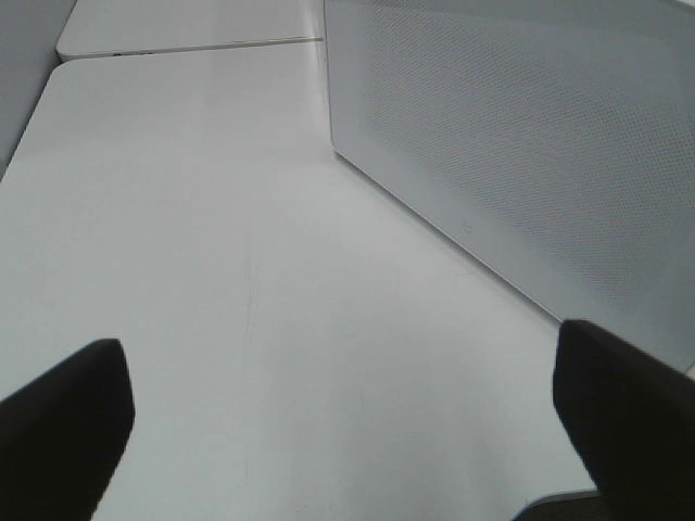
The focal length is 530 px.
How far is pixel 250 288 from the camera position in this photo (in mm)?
443

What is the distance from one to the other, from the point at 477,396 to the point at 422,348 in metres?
0.05

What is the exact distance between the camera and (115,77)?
2.132 feet

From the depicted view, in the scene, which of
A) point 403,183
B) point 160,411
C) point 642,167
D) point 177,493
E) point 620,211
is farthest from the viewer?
point 403,183

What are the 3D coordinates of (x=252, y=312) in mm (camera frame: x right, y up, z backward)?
(-74, -60, -428)

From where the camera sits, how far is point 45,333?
424 millimetres

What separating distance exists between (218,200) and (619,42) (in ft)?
1.19

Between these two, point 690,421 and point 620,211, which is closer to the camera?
point 690,421

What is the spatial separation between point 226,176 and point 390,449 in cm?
30.5

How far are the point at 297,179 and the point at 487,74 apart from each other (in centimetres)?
24.3

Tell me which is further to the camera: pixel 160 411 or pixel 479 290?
pixel 479 290

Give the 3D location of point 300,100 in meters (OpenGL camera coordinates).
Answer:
(-0.051, 0.154, -0.605)

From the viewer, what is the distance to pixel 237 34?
701 millimetres

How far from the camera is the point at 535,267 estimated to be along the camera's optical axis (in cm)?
38.7

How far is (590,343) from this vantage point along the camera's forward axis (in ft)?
0.35

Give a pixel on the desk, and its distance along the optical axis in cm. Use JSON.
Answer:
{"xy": [218, 272], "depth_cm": 45.4}

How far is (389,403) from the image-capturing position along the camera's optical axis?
1.231 feet

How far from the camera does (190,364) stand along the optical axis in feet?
1.32
